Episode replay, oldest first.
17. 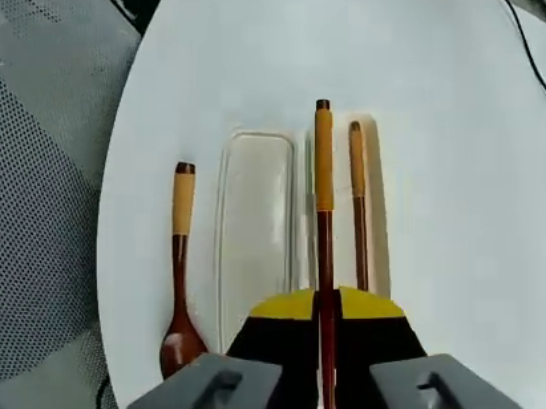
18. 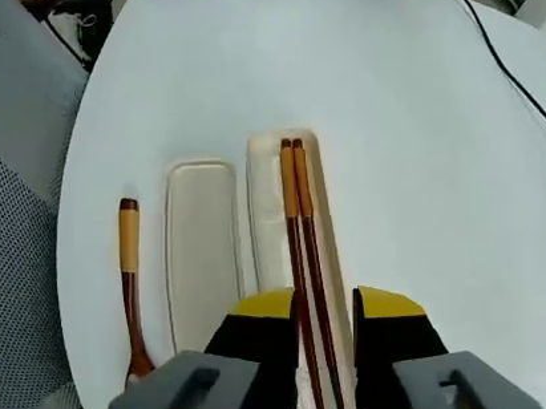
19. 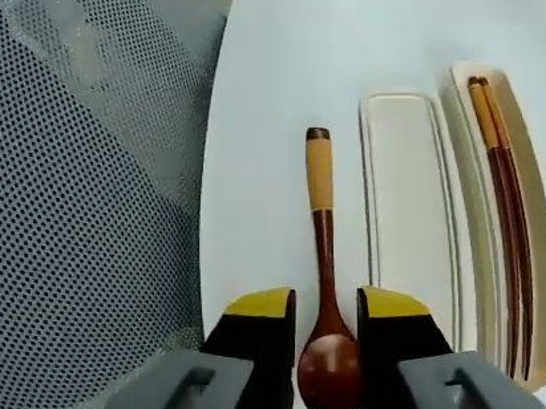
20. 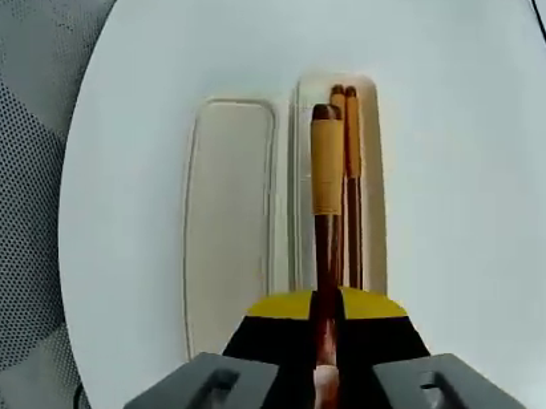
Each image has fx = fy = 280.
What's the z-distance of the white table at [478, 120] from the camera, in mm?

184 mm.

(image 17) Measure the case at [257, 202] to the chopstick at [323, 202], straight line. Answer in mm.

93 mm.

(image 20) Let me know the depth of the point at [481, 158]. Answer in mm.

180 mm.

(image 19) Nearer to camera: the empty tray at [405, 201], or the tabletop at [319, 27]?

The empty tray.

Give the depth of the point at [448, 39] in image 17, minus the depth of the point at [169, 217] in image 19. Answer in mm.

72 mm.

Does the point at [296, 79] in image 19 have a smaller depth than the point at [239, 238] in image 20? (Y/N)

N.

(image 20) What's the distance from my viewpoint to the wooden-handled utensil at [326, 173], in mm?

123 mm.

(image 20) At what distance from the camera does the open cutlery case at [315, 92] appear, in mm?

175 mm.

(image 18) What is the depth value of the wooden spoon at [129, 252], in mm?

186 mm.

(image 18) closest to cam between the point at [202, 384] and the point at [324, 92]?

The point at [202, 384].

